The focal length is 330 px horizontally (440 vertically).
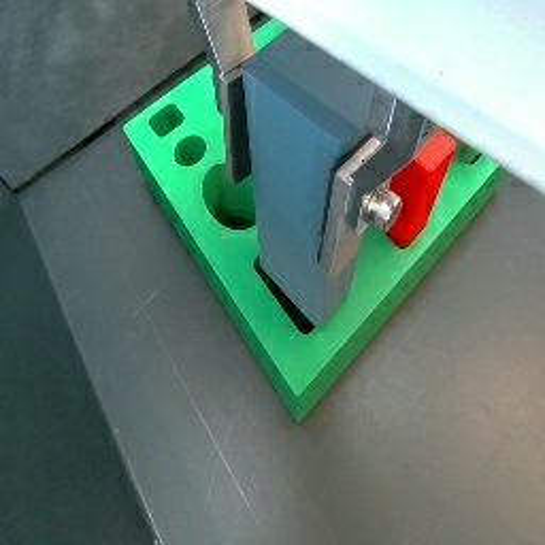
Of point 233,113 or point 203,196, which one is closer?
point 233,113

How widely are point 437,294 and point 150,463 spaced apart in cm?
22.5

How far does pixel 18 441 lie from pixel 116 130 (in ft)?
0.883

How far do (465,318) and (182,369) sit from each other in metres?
0.209

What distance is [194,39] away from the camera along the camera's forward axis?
0.389m

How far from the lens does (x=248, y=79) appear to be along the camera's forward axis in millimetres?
133

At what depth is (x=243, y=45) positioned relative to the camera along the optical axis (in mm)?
140

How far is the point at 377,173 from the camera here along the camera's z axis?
0.365ft

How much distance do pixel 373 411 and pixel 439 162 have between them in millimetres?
124

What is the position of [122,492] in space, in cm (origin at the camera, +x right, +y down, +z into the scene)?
(-9.0, 10.2, 20.7)

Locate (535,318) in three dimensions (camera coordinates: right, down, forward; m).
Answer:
(0.193, 0.023, 0.236)

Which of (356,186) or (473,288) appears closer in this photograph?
(356,186)

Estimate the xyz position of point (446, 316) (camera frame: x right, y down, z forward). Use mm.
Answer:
(132, 23, 243)

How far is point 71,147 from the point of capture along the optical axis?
1.149ft

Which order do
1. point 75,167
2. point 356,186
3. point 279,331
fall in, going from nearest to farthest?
point 356,186 < point 279,331 < point 75,167

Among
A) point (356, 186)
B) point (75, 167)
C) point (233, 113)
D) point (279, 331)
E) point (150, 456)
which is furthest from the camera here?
point (75, 167)

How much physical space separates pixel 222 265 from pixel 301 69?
0.113m

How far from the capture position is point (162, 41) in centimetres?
37.6

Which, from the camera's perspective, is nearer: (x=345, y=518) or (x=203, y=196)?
(x=345, y=518)

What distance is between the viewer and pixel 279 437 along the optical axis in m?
0.220

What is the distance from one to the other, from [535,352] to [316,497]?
0.168 m

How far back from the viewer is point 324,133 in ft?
0.379

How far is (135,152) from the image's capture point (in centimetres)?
28.4
